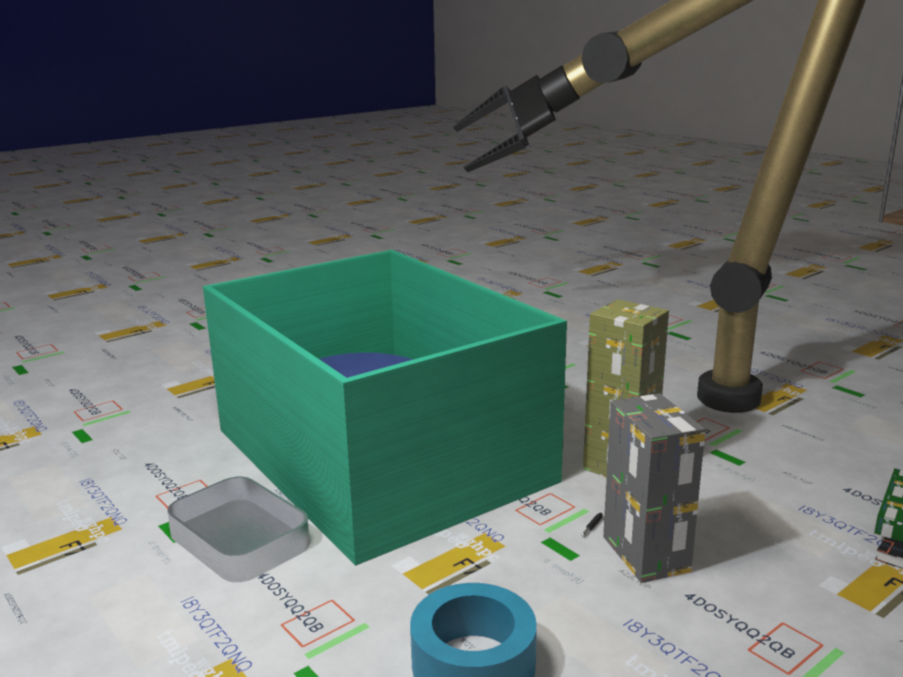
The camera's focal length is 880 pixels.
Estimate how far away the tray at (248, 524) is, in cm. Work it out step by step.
Physical size: about 12.6 cm
Edge pixels: (187, 550), (294, 505)
Size in pixels = sqrt((294 - 187)^2 + (550 - 505)^2) = 116 px
Distance = focal length * physical size / size in pixels = 880 * 12.6 / 116 = 95.6 cm
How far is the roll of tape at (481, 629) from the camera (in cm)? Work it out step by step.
Physical size: about 11.4 cm
Edge pixels: (410, 629), (536, 629)
Size in pixels = 536 - 410 = 126 px
Distance = focal length * physical size / size in pixels = 880 * 11.4 / 126 = 79.6 cm
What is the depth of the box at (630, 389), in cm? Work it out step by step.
Physical size: about 9.6 cm
Edge pixels: (587, 386), (662, 392)
Size in pixels = sqrt((662 - 587)^2 + (392 - 386)^2) = 75 px
Distance = focal length * physical size / size in pixels = 880 * 9.6 / 75 = 112.6 cm
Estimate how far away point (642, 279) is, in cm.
190.7
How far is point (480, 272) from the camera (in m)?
1.978
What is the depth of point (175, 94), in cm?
410.4
